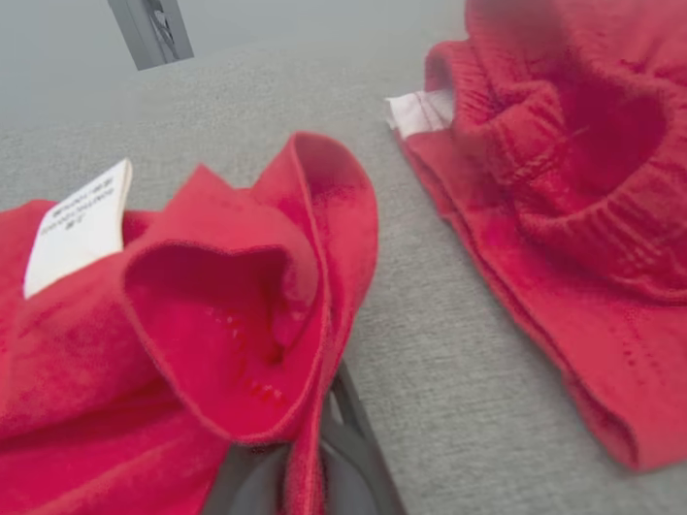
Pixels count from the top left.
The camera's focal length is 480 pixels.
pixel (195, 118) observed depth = 9 inches.
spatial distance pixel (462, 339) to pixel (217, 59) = 9 inches.
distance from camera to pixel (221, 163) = 8 inches.
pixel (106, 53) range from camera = 22 inches.
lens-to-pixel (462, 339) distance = 5 inches.
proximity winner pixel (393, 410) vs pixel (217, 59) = Pixel (393, 410).
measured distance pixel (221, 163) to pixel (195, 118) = 2 inches.
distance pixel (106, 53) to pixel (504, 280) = 24 inches.
